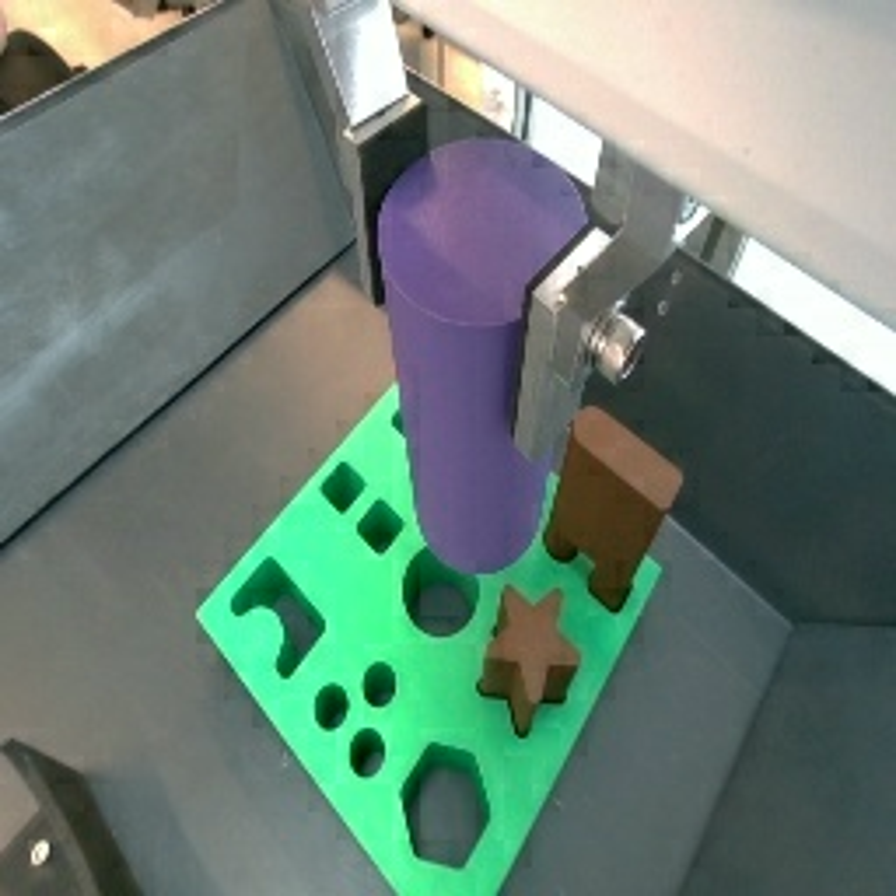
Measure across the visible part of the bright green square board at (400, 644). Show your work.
Physical size: about 23.5 cm
Endpoints: (253, 547), (568, 755)
Apparent size = sqrt((568 - 253)^2 + (755 - 547)^2) = 377 px
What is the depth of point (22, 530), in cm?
45.1
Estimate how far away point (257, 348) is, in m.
0.537
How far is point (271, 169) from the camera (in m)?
0.556
